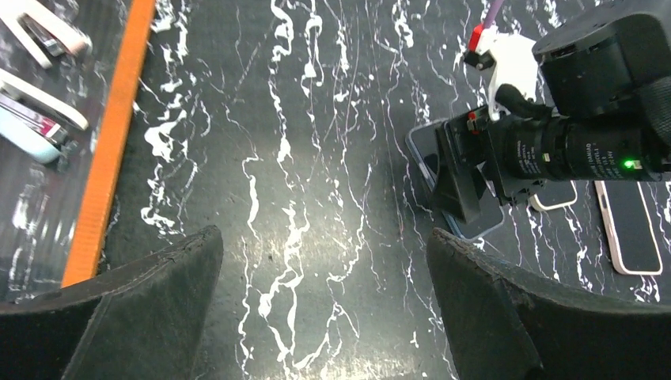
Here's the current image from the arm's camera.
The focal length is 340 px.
Operator: Distance of pixel [606, 276] from the lens?
Robot: 44.6 centimetres
Operator: I'm trying to tell which is farther from the camera, pixel [420, 96] or pixel [149, 184].
Robot: pixel [420, 96]
Operator: distance from pixel [524, 112] to pixel [652, 73]?
Robot: 10.4 centimetres
Operator: Find the distance between pixel [652, 73] and the camera.
Robot: 19.8 centimetres
